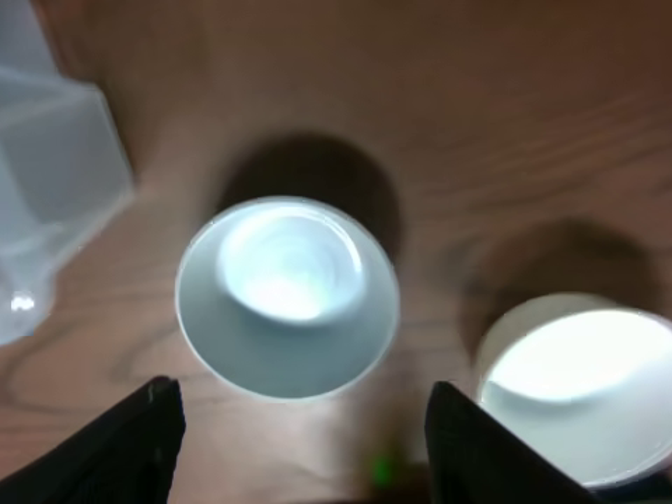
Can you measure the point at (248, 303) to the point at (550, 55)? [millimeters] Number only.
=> 218
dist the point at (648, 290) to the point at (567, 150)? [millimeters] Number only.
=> 104
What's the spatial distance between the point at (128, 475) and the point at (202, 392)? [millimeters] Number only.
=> 252
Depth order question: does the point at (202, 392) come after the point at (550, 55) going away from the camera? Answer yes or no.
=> yes
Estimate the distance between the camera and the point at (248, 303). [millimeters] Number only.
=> 285
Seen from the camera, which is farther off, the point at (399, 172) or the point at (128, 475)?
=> point at (399, 172)
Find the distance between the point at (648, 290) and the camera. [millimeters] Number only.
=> 289
